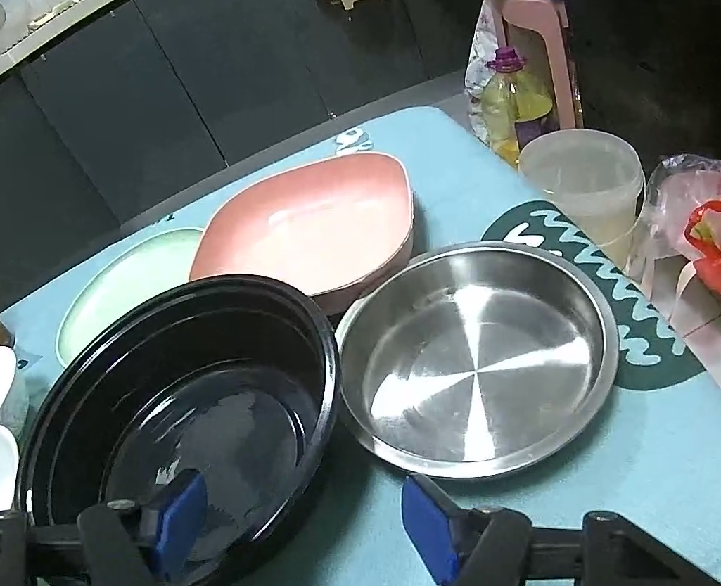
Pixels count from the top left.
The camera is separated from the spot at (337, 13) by 1.30 m.
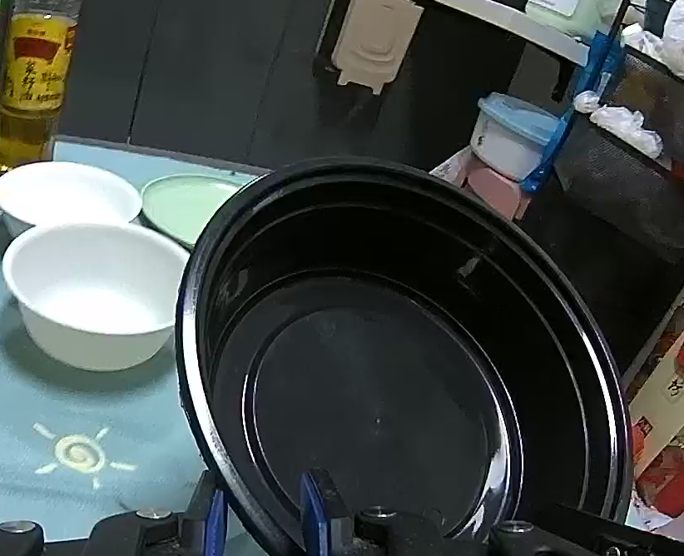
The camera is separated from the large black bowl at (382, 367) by 0.22 m.
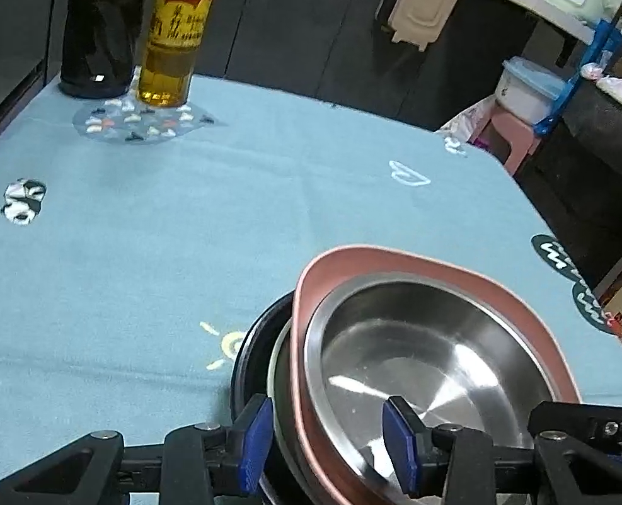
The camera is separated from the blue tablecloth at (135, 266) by 0.27 m.
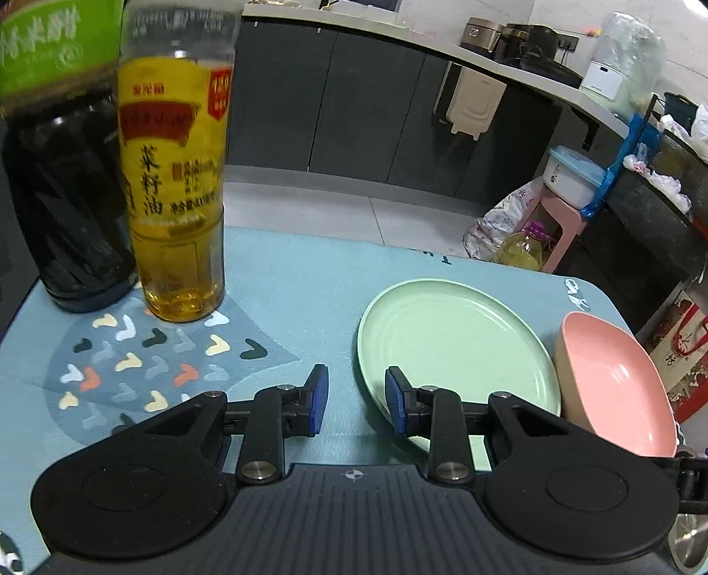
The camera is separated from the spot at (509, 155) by 1.26 m.
